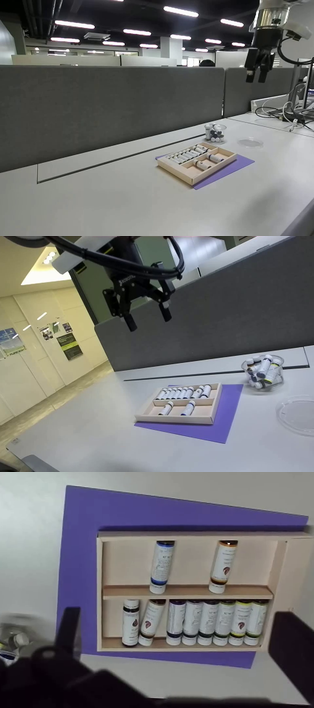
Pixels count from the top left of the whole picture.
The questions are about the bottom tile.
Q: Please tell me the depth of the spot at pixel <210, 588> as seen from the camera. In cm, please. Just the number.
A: 51.5
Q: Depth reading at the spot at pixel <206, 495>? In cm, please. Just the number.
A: 47.2
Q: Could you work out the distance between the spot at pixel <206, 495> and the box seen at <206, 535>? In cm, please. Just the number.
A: 5.1
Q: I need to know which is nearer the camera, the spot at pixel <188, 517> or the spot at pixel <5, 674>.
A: spot at pixel <5, 674>
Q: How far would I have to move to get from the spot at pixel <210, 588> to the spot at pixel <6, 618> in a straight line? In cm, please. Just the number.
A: 30.4
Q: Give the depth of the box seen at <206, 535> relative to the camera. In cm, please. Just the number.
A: 47.9
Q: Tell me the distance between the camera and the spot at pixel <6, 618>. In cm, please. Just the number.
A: 50.6
